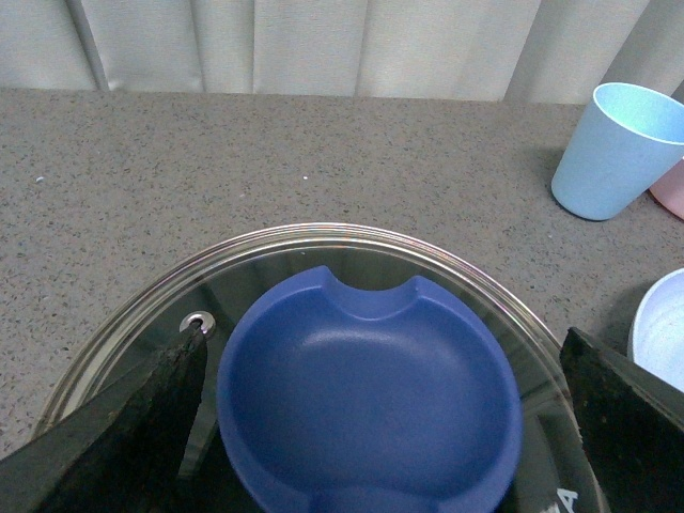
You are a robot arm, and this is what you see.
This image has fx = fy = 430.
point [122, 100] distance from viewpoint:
359 mm
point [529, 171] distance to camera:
370 mm
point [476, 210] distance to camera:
327 mm
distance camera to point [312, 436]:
81 mm
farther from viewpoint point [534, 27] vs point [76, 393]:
point [534, 27]
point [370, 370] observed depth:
90 mm
